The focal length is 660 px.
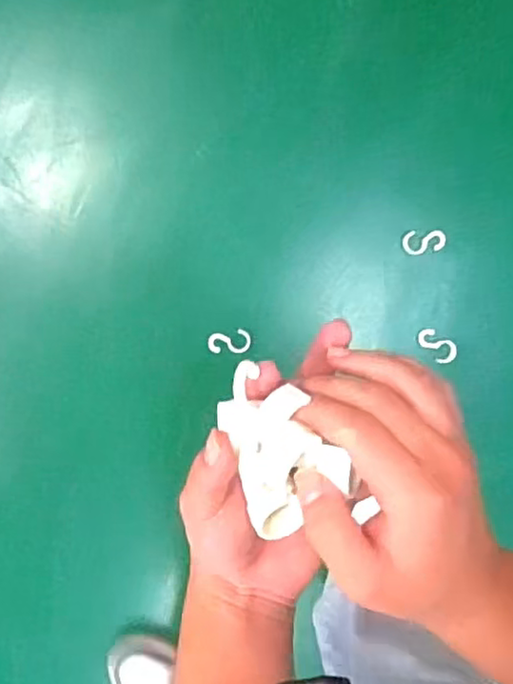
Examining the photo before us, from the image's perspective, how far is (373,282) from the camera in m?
0.932

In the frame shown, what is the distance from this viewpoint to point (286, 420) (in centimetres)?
30.5

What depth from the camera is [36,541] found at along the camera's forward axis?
957 millimetres

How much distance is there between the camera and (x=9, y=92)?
34.96 inches

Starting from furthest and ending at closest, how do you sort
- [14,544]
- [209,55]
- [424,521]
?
[14,544] > [209,55] > [424,521]

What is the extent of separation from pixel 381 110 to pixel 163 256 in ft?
1.176

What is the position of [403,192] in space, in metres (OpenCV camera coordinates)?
(0.206, -0.210, 0.931)

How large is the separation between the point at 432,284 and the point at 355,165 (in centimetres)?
20.1

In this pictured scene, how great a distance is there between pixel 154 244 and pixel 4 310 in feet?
0.804

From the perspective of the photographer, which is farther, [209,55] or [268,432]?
[209,55]

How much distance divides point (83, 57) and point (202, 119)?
179mm

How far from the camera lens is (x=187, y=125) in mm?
885

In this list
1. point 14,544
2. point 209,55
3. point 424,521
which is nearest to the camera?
point 424,521

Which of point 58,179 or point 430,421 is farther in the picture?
point 58,179

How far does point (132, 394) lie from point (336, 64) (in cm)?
53.3

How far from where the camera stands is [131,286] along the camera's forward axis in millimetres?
916

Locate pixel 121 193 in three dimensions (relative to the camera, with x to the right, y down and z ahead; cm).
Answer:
(-18.5, -20.2, 88.9)

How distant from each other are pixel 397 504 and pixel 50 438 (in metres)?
0.758

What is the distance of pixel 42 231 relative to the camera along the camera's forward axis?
0.911m

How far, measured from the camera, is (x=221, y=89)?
0.878 meters

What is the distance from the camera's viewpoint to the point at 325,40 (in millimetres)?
875

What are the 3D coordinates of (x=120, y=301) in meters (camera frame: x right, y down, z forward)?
(-0.192, -0.057, 0.919)
